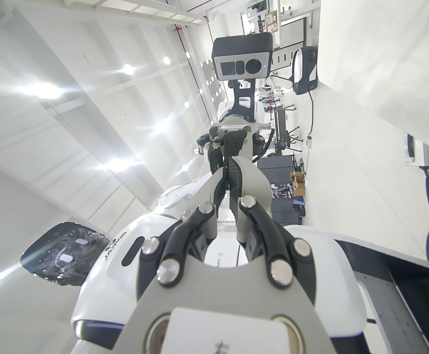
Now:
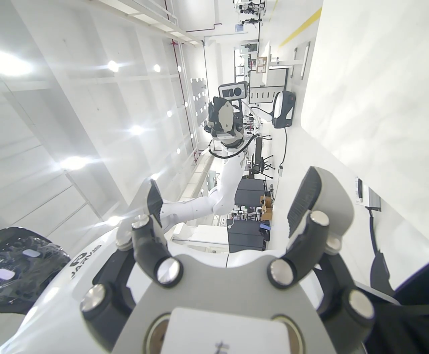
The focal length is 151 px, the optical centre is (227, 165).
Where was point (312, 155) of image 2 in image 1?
[345, 117]
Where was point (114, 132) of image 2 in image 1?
[142, 133]
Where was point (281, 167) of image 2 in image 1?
[309, 137]
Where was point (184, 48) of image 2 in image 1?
[188, 30]
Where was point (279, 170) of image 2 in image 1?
[308, 141]
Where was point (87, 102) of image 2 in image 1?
[115, 110]
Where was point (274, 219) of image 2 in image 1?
[308, 193]
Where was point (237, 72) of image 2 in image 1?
hidden
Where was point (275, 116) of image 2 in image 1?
[296, 80]
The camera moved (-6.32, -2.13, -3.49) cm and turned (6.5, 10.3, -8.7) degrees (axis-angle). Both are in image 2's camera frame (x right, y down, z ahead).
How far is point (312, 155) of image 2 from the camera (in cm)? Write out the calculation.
In image 1: (345, 117)
Lens distortion: small
Without the rotation = (345, 117) rotated by (-6.5, -10.3, 8.7) degrees = (308, 153)
Parallax in x = 308 - 312 = -4 px, too small to triangulate
Estimated depth ~ 198.3 cm
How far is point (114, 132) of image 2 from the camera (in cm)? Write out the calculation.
In image 1: (142, 133)
Lens distortion: small
Without the rotation = (142, 133) rotated by (-6.5, -10.3, 8.7) degrees = (110, 132)
Parallax in x = 110 - 114 = -4 px, too small to triangulate
Estimated depth ~ 431.1 cm
